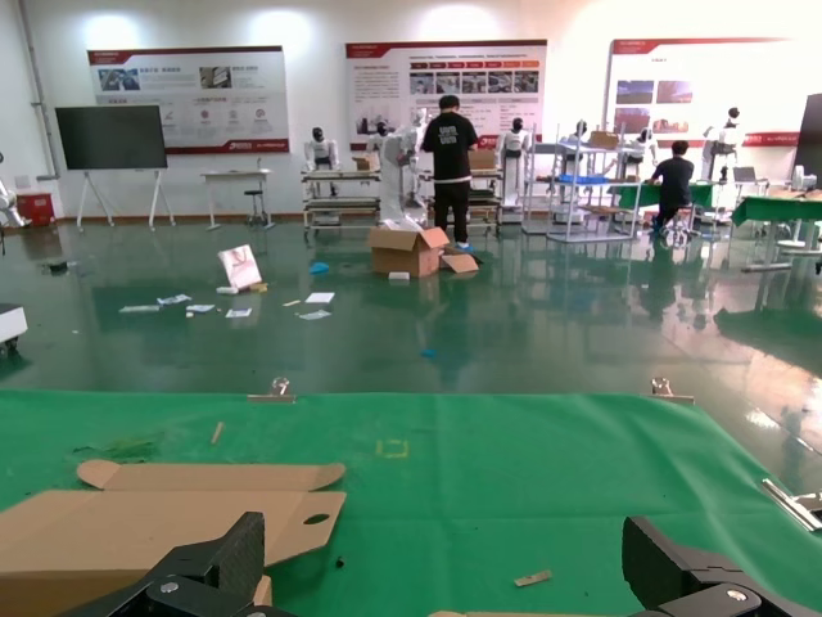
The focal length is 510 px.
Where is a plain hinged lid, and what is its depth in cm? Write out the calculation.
Location: (104, 474)
Edges: (77, 474), (338, 480)
Apparent span = sqrt((338 - 77)**2 + (480 - 474)**2) = 261 px
True span ~ 29.7 cm
Depth = focal length * true span / apparent span = 510 * 29.7 / 261 = 58.0 cm
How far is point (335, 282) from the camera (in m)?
4.75
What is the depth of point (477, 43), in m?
6.99
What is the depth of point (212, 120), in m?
6.91
